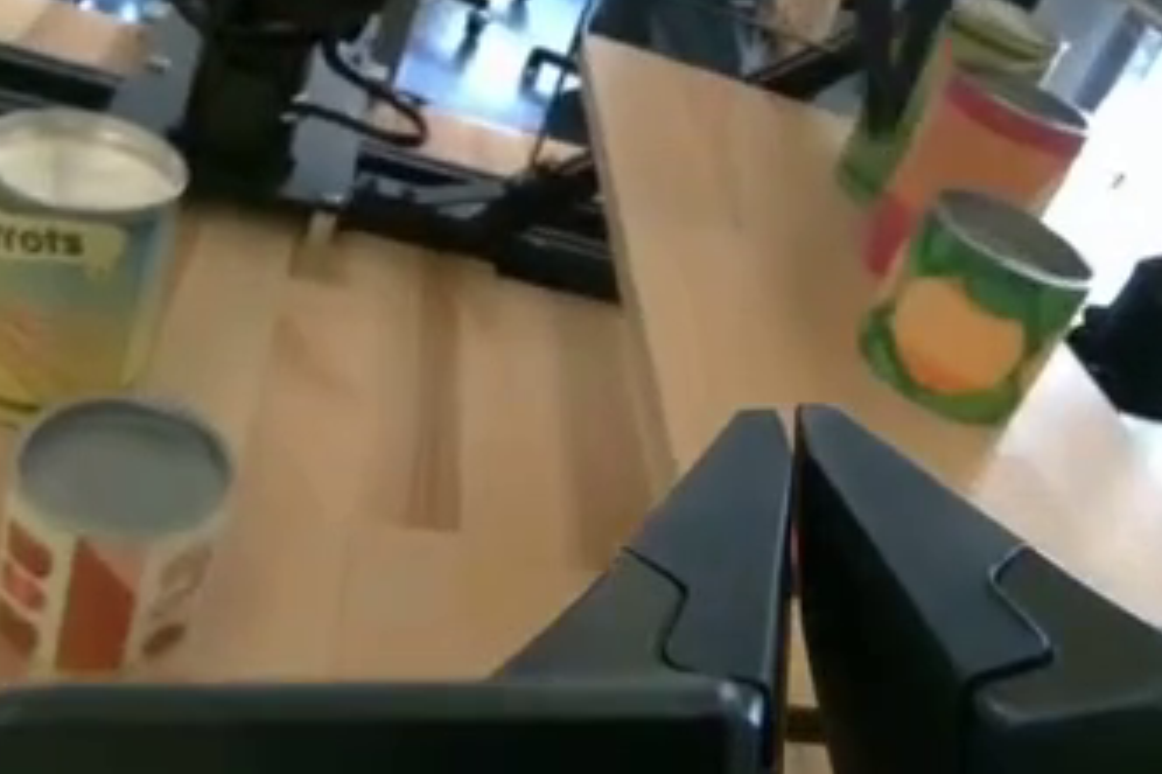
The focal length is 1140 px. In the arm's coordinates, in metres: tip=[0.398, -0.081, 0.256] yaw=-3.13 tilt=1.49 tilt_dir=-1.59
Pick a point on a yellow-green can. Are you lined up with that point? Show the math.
Yellow-green can: at (78, 176)
Where the gripper would land if lowered vertically: below the picture
Error right in the picture ≈ -0.176 m
Error up in the picture ≈ 0.274 m
Picture right, in the arm's axes = (cos(yaw), sin(yaw)) = (cos(-3.13), sin(-3.13)) = (-1.000, -0.012)
Picture up, in the arm's axes = (-sin(yaw), cos(yaw)) = (0.012, -1.000)
Move = error right * picture right + error up * picture up = -0.176 * (-1.000, -0.012) + 0.274 * (0.012, -1.000) = (0.179, -0.272) m
Goal = tip + move = (0.398, -0.081) + (0.179, -0.272) = (0.577, -0.353) m
Distance to move = sqrt(0.179^2 + (-0.272)^2) = 0.326 m
Lined up (within 0.02 m)? 0.326 >= 0.02, so no
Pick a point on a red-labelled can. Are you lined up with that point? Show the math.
Red-labelled can: at (117, 509)
Where the gripper would land if lowered vertically: below the picture
Error right in the picture ≈ -0.111 m
Error up in the picture ≈ 0.179 m
Picture right, in the arm's axes = (cos(yaw), sin(yaw)) = (cos(-3.13), sin(-3.13)) = (-1.000, -0.012)
Picture up, in the arm's axes = (-sin(yaw), cos(yaw)) = (0.012, -1.000)
Move = error right * picture right + error up * picture up = -0.111 * (-1.000, -0.012) + 0.179 * (0.012, -1.000) = (0.113, -0.178) m
Goal = tip + move = (0.398, -0.081) + (0.113, -0.178) = (0.511, -0.259) m
Distance to move = sqrt(0.113^2 + (-0.178)^2) = 0.211 m
Lined up (within 0.02 m)? 0.211 >= 0.02, so no
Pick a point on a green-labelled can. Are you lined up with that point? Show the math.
Green-labelled can: at (978, 302)
Where the gripper would land if lowered vertically: below the picture
Error right in the picture ≈ 0.116 m
Error up in the picture ≈ 0.234 m
Picture right, in the arm's axes = (cos(yaw), sin(yaw)) = (cos(-3.13), sin(-3.13)) = (-1.000, -0.012)
Picture up, in the arm's axes = (-sin(yaw), cos(yaw)) = (0.012, -1.000)
Move = error right * picture right + error up * picture up = 0.116 * (-1.000, -0.012) + 0.234 * (0.012, -1.000) = (-0.113, -0.235) m
Goal = tip + move = (0.398, -0.081) + (-0.113, -0.235) = (0.285, -0.316) m
Distance to move = sqrt((-0.113)^2 + (-0.235)^2) = 0.261 m
Lined up (within 0.02 m)? 0.261 >= 0.02, so no
